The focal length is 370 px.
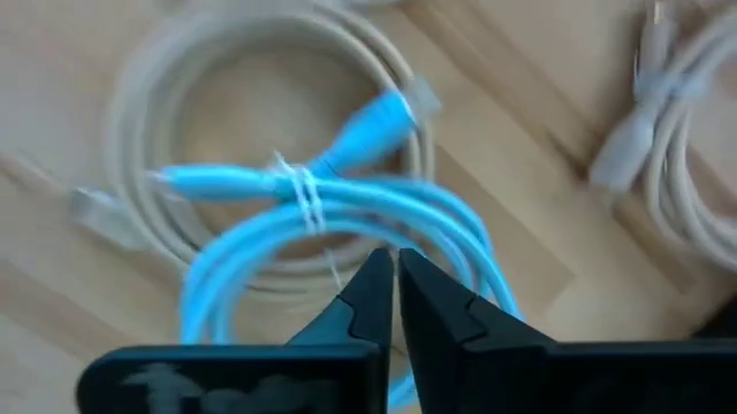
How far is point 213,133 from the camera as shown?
0.174 meters

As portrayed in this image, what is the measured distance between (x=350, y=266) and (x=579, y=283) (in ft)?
0.413

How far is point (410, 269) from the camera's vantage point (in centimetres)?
9.2

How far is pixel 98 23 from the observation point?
16.1 centimetres

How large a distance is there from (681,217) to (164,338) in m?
0.271

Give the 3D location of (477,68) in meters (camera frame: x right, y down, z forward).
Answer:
(0.051, -0.063, 0.173)

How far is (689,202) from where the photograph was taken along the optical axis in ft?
0.570

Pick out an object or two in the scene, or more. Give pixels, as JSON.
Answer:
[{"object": "light blue cable", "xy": [334, 213]}]

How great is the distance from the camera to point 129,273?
0.192 metres

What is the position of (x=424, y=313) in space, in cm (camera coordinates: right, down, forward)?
(1.2, 2.3, 8.0)

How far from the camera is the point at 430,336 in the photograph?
80 mm

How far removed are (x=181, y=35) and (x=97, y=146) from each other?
0.224 feet

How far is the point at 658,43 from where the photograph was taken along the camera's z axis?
17.2 cm

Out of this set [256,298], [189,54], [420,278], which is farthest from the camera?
[256,298]

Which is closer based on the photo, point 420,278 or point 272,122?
point 420,278

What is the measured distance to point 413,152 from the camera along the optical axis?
0.163 m

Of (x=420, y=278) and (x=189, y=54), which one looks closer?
(x=420, y=278)

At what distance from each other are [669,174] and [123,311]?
27.9cm
